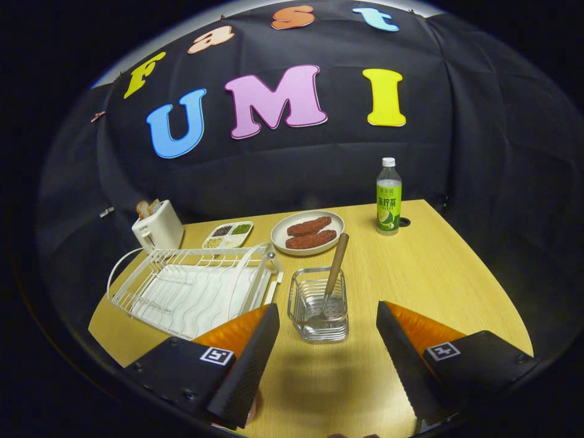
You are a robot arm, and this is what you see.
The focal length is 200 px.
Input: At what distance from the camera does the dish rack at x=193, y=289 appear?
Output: ~408 mm
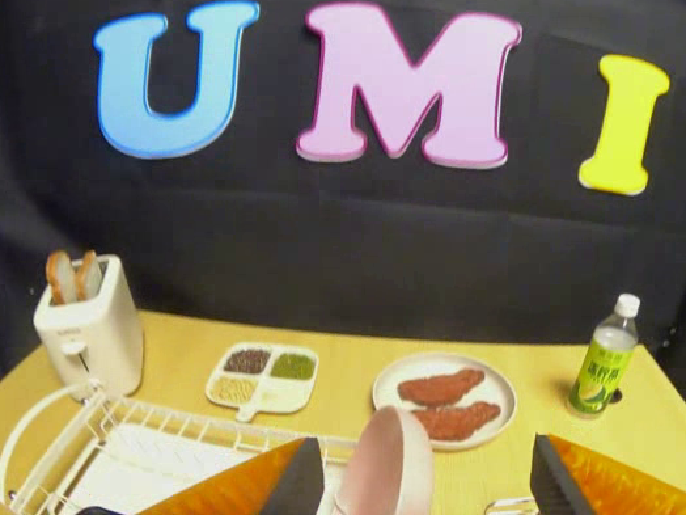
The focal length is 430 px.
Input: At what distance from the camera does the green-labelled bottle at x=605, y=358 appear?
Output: ~436 mm
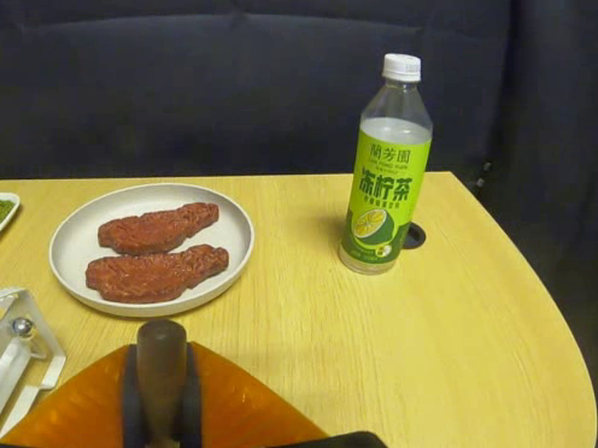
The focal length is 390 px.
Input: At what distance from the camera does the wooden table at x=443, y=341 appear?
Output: ~285 mm
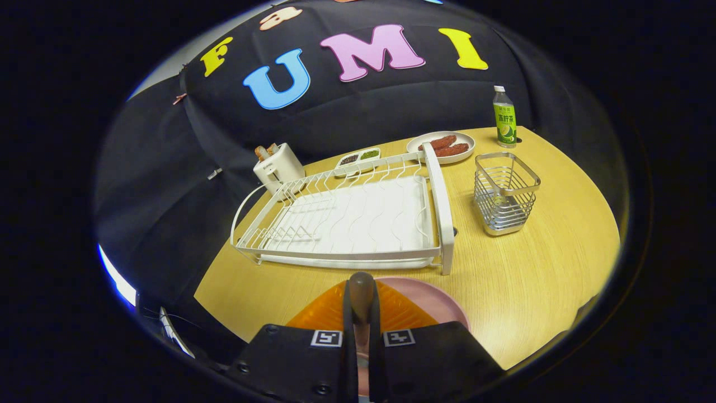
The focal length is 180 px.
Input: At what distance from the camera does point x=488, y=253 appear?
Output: ~204 mm
